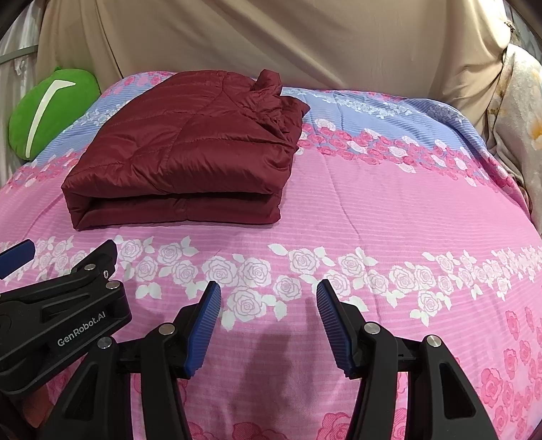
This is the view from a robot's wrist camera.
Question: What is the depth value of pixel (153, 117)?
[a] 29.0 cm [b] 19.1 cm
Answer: [b]

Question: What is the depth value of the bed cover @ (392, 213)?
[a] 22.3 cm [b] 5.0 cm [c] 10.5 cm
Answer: [a]

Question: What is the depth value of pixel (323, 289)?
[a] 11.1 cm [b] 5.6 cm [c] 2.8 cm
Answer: [a]

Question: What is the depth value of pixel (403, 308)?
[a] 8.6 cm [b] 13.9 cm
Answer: [b]

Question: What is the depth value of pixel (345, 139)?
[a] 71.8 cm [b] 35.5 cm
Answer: [b]

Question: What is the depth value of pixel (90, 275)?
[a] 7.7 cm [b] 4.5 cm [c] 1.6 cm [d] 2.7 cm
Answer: [a]

